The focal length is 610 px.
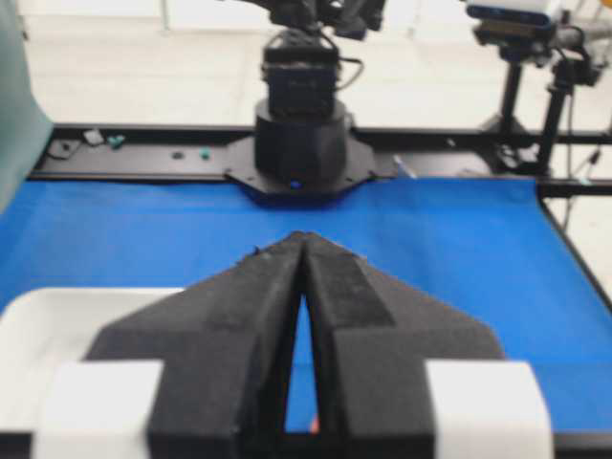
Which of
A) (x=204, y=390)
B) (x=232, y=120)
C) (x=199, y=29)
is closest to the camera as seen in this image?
(x=204, y=390)

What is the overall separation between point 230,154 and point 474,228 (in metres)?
0.320

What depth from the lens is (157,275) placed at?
2.019ft

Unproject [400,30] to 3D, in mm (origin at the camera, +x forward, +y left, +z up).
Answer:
(4194, -726, 1350)

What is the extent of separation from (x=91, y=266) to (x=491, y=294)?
413mm

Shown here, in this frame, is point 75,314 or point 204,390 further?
point 75,314

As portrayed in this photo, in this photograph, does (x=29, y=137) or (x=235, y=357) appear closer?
(x=235, y=357)

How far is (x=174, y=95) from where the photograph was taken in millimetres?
3226

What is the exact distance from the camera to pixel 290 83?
68.9 centimetres

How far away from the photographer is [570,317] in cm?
59.4

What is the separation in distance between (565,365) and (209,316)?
52.1cm

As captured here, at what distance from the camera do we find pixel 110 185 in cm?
76.6

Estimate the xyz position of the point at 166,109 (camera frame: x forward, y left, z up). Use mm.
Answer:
(3062, 645, 585)

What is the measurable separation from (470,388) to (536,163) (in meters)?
0.809

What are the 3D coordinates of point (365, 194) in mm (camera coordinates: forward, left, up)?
(770, -89, 39)

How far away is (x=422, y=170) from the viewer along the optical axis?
81.0 cm

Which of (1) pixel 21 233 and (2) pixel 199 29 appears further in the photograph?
(2) pixel 199 29

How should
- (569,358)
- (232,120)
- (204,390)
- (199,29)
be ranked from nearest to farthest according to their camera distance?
1. (204,390)
2. (569,358)
3. (232,120)
4. (199,29)

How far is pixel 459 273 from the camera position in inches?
25.67

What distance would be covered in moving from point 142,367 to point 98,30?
466.4 centimetres

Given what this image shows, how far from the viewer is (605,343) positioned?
564 mm

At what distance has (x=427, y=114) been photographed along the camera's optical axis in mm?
3087
